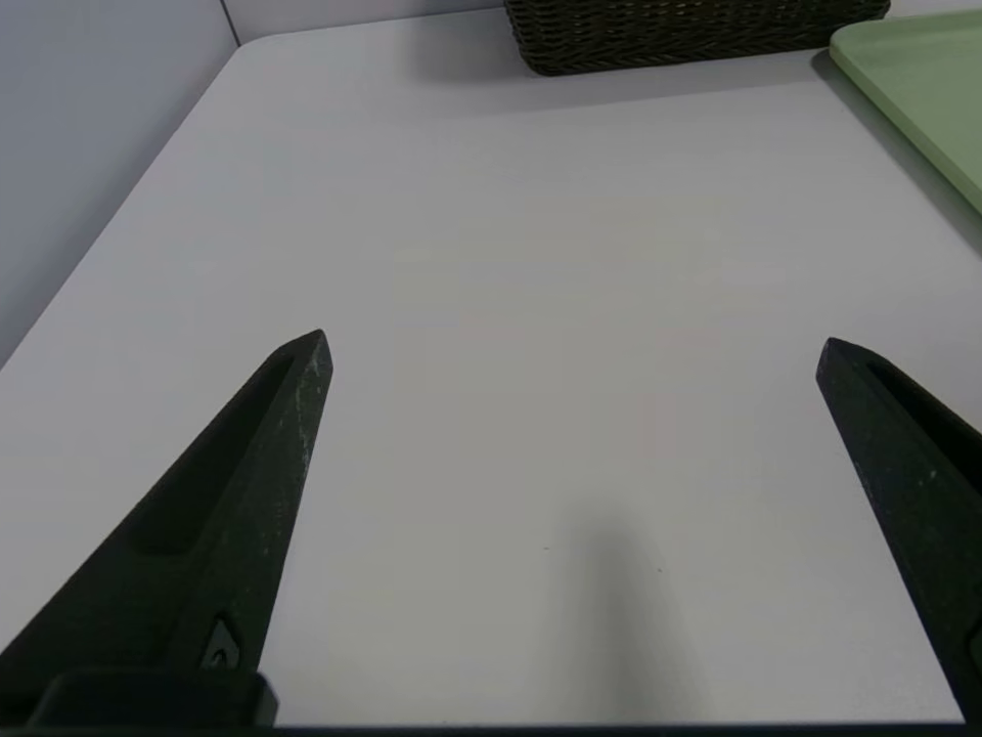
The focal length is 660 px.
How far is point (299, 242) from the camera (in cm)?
32.8
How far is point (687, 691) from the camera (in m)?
0.163
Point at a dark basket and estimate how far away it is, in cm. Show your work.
Pixel: (577, 34)
Edge pixels: (516, 37), (830, 37)
Size in pixels = 830 - 516 = 314 px
Real size ≈ 20.5 cm
Distance from the camera = focal length · real size / size in pixels = 660 · 20.5 / 314 = 43.1 cm
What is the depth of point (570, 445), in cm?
22.1
